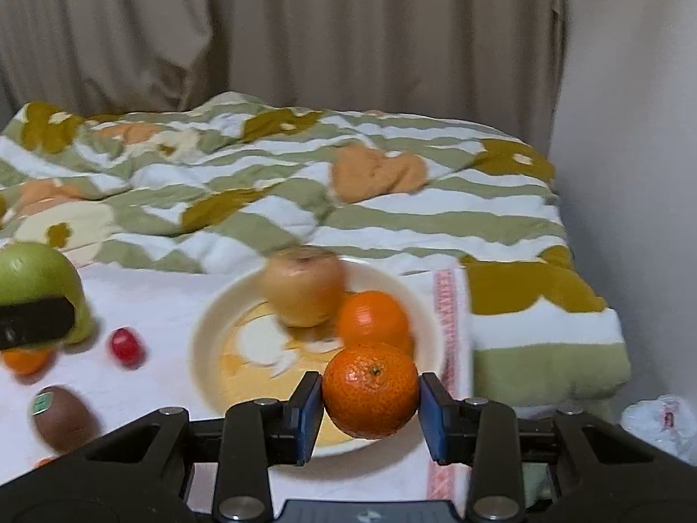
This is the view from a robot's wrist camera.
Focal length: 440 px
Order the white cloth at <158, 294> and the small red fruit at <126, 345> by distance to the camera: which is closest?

the small red fruit

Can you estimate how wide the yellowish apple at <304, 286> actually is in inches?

2.7 in

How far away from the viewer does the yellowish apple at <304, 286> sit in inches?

13.2 in

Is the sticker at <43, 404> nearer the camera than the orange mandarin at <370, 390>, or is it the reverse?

the orange mandarin

